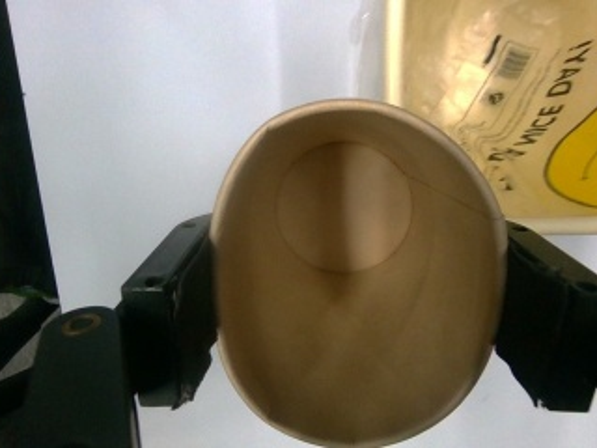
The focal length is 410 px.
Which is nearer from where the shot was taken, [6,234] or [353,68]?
[353,68]

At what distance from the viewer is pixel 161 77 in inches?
12.63

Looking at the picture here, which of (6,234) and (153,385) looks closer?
(153,385)

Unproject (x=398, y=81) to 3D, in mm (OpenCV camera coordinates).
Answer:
(44, -63, 176)

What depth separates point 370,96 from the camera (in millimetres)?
316

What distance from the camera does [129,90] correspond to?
32.4 centimetres

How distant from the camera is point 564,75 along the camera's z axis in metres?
0.27

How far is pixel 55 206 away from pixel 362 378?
1.108ft

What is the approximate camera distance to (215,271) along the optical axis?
8.6 centimetres

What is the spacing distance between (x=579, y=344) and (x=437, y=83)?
276mm

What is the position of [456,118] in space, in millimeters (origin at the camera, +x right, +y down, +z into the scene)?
(122, -81, 309)

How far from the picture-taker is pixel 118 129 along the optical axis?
33.2cm

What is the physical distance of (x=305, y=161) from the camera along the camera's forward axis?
0.517 ft

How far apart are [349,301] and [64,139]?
297 mm

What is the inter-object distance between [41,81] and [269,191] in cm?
28.7

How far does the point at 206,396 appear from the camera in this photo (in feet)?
1.26

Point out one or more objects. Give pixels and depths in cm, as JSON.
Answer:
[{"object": "empty cup", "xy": [360, 280], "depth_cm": 16.4}]

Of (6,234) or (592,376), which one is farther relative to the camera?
(6,234)
